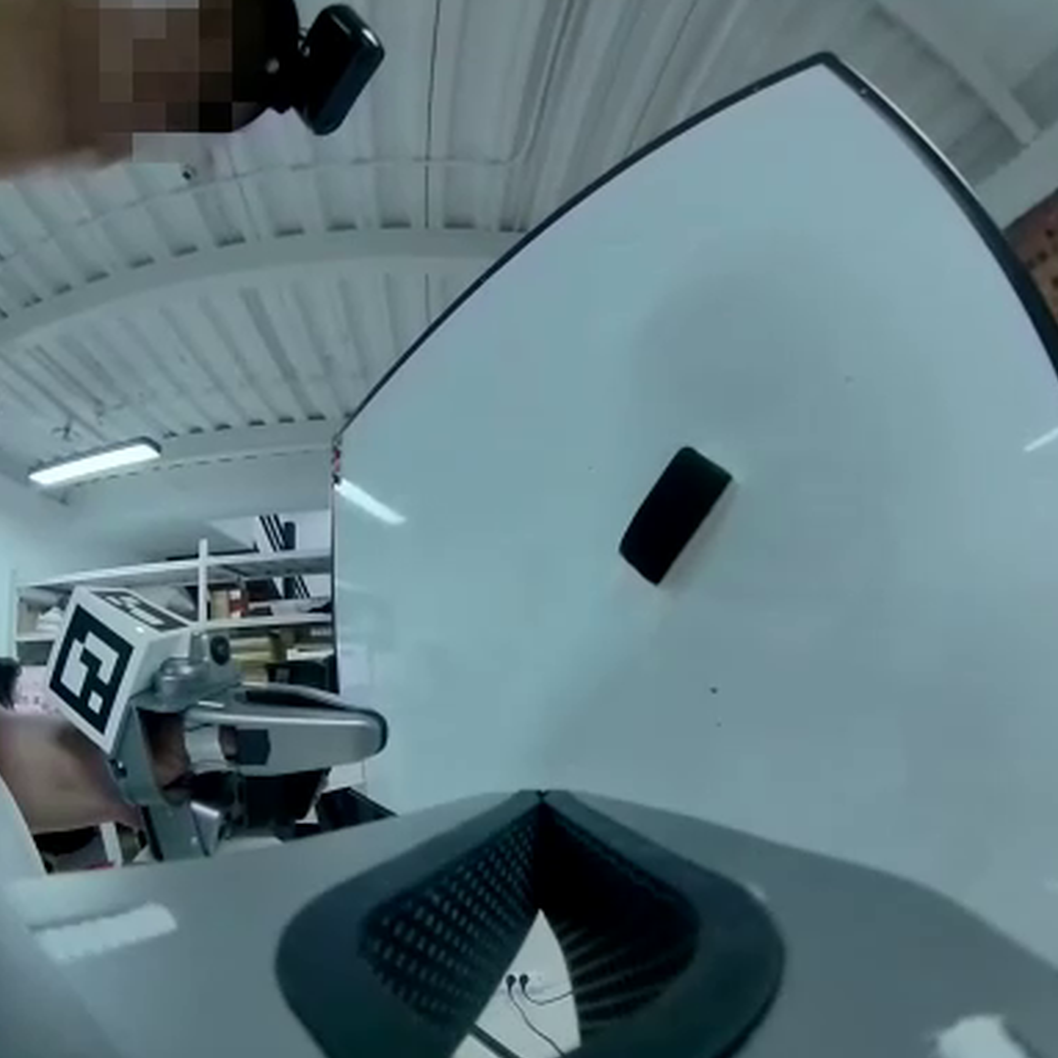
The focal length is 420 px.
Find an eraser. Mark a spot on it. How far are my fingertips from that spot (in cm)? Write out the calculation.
Where the fingertips would meet: pixel (521, 778), depth ≈ 10.7 cm
Eraser: pixel (675, 512), depth ≈ 35.0 cm
Ahead = object depth - fingertip depth = 35.0 - 10.7 = 24.3 cm
Right of the fingertips ≈ 11.8 cm
Down from the fingertips ≈ -11.4 cm
Distance = √(ahead² + right² + down²) = √(24.3² + 11.8² + (-11.4)²) = 29.3 cm
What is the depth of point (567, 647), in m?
0.434
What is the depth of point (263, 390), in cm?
263.6
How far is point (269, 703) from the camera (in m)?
0.226
